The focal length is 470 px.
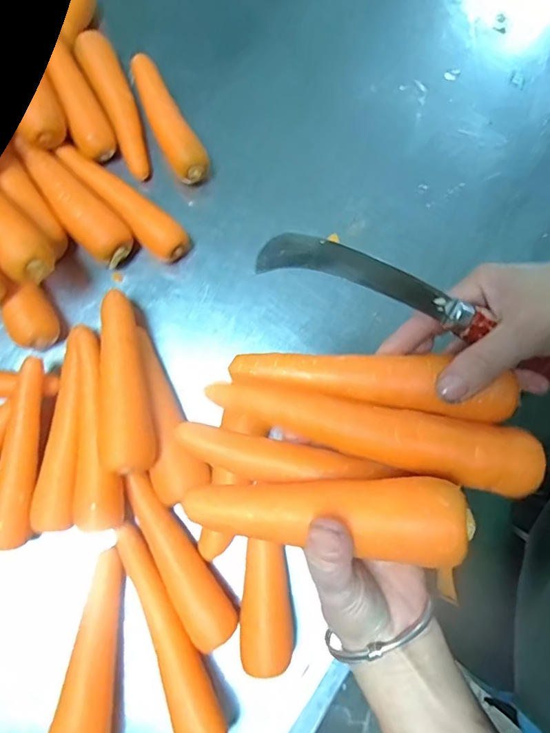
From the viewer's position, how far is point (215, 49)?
1.816ft

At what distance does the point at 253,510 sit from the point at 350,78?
1.701 ft

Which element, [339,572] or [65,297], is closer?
[339,572]

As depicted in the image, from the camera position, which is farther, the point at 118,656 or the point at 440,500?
the point at 118,656

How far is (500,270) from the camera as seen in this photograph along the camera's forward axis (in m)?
0.264

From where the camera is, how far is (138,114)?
1.640 feet

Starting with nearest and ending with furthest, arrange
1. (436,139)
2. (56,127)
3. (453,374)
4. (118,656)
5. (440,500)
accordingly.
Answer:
(440,500), (453,374), (118,656), (56,127), (436,139)

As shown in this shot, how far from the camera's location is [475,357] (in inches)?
9.64

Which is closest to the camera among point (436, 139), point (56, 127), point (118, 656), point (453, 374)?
point (453, 374)

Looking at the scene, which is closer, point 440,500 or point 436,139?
point 440,500

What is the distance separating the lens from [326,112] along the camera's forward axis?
1.759ft

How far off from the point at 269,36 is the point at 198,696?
67.4 cm

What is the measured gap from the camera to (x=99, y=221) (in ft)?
1.488

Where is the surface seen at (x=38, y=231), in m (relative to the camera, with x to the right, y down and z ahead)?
(-0.211, -0.121, 0.419)

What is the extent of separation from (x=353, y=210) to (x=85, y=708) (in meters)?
0.511

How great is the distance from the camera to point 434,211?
507mm

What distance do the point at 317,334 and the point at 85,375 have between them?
0.725ft

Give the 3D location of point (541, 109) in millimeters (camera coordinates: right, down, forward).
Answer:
(310, -299, 545)

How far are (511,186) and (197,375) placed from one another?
40.2 centimetres

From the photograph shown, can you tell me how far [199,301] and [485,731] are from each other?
397 millimetres

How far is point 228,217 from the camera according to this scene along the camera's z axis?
503mm

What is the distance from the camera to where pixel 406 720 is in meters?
0.247

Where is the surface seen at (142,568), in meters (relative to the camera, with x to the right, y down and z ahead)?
(-0.114, 0.173, 0.403)
